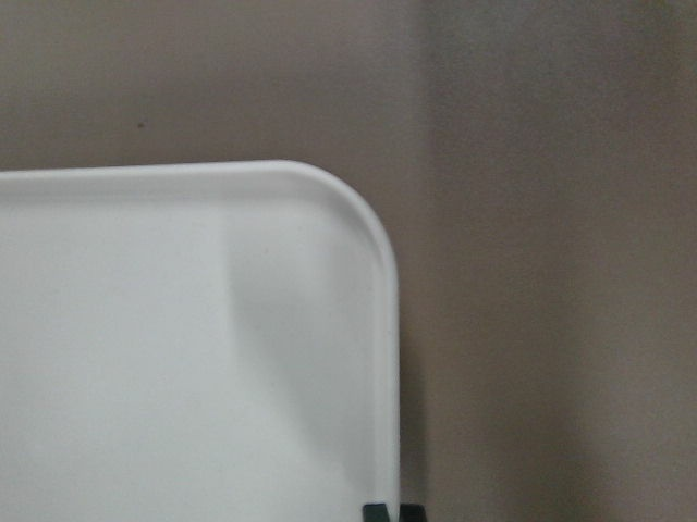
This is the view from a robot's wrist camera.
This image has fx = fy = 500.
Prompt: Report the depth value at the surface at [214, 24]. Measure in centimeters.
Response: 27.0cm

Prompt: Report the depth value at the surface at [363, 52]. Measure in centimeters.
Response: 25.0cm

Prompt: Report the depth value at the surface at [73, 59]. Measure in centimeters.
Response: 29.6cm

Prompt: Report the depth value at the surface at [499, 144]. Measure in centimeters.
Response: 23.7cm

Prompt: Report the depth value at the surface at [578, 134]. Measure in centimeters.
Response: 22.8cm

